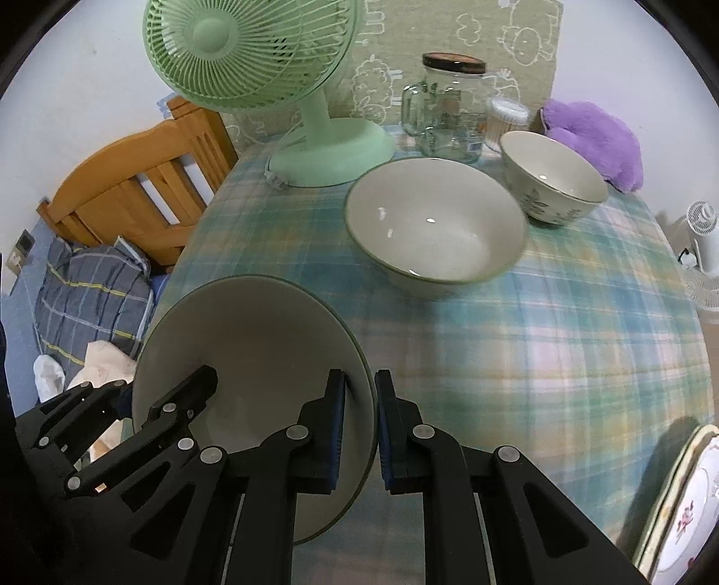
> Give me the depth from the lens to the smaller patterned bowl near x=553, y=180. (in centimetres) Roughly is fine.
About 23 cm
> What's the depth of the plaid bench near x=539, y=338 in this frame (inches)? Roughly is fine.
About 7 in
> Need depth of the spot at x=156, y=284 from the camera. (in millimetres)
About 657 mm
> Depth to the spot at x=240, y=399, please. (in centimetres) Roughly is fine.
About 14 cm
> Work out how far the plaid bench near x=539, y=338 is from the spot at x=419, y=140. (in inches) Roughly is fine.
About 11 in
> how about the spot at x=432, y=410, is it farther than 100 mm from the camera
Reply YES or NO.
YES
